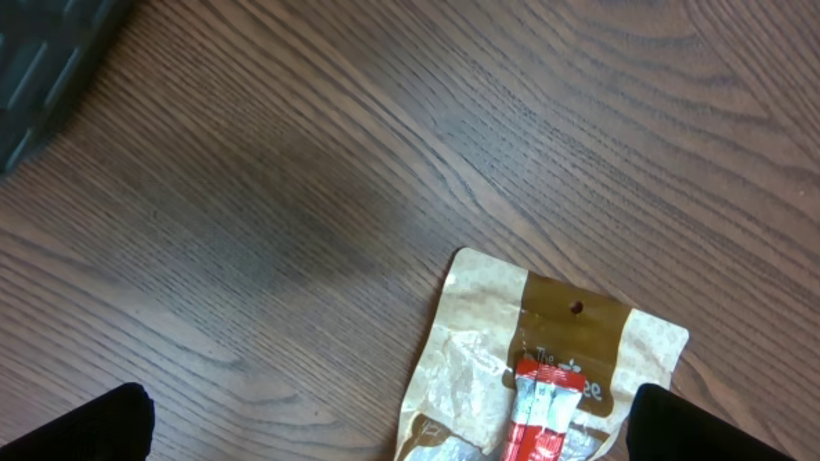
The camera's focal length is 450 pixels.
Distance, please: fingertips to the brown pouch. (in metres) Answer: 0.170
